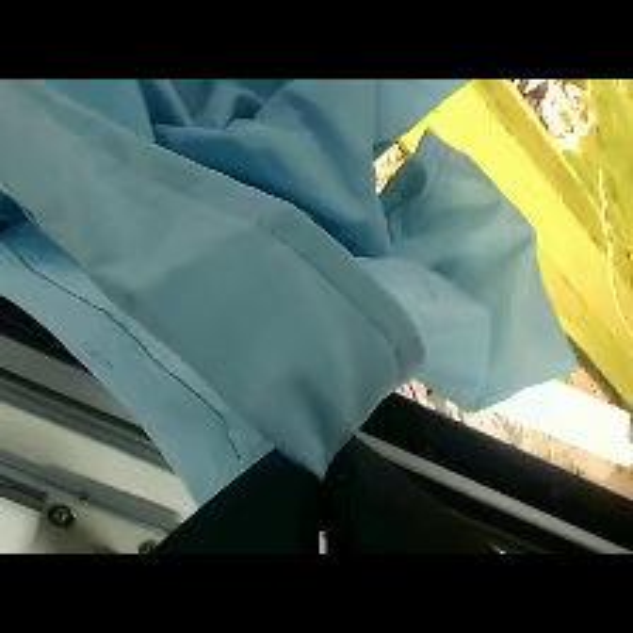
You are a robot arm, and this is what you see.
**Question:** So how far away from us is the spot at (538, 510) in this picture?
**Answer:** Roughly 0.478 m.

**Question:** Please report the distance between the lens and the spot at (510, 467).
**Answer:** Approximately 0.468 m.

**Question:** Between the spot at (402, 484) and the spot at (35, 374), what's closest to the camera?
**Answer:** The spot at (402, 484), I think.

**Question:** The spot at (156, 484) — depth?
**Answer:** That's 0.500 m.

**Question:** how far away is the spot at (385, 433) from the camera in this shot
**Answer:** The depth is 0.468 m.

